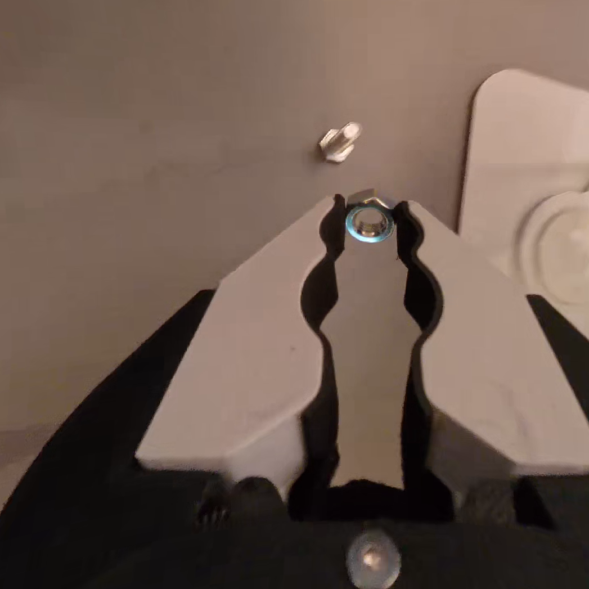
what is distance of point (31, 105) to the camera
Around 23.2 centimetres.
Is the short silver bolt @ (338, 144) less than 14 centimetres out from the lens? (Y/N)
N.
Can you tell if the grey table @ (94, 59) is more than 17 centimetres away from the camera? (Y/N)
Y.
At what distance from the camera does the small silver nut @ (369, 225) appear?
Around 14.8 centimetres.
